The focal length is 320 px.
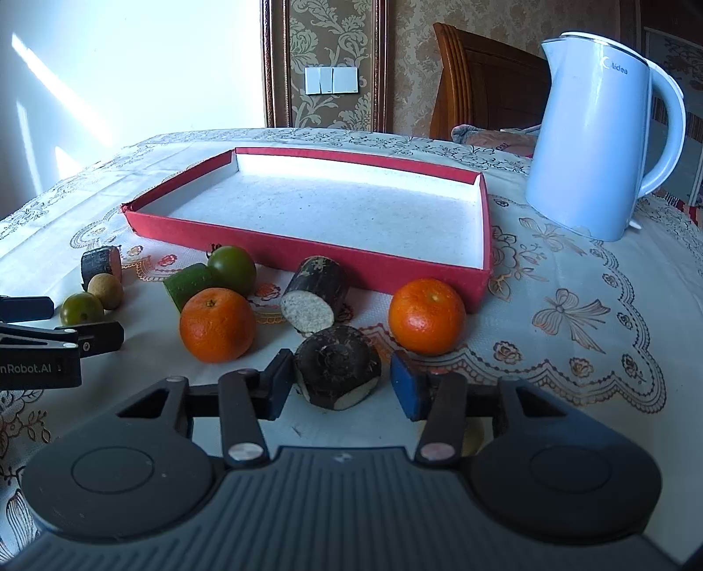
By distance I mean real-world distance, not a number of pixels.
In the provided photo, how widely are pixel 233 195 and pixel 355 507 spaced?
1.170ft

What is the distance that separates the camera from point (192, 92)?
2.628ft

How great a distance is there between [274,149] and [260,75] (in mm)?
637

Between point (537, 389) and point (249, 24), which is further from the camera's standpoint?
point (249, 24)

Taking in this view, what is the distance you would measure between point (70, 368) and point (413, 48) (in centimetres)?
128.7

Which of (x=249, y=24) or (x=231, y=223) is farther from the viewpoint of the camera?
(x=249, y=24)

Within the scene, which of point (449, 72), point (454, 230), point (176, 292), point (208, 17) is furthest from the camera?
point (449, 72)

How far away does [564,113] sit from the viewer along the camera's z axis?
0.269 meters

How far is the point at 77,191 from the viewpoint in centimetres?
42.9

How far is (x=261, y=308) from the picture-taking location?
8.09 inches

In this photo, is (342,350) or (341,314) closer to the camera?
(342,350)

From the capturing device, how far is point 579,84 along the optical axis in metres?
0.235

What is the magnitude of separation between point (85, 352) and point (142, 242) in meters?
0.169

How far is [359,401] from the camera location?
15.1cm

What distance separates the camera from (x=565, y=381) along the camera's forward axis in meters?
0.150

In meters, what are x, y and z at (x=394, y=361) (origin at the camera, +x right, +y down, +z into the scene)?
(0.021, 0.034, 0.128)

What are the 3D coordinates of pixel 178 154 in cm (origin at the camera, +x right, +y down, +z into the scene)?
(-31.0, -23.3, 53.1)

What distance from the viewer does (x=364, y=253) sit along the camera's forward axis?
0.640 ft

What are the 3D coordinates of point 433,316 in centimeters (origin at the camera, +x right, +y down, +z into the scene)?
(4.5, 2.0, 15.9)

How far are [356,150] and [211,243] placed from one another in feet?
1.055

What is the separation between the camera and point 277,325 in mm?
193

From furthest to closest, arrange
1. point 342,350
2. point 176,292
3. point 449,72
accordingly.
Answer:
point 449,72, point 176,292, point 342,350

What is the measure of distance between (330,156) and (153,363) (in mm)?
296
